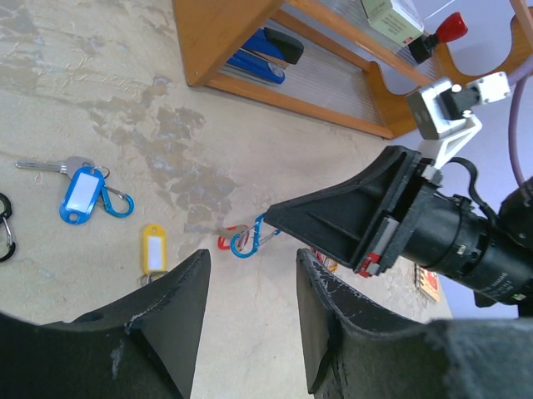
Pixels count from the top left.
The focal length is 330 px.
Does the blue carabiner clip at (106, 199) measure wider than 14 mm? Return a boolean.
True

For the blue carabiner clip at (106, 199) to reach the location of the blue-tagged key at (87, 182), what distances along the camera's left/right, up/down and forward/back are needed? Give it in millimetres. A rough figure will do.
Left 10 mm; up 14 mm; back 11 mm.

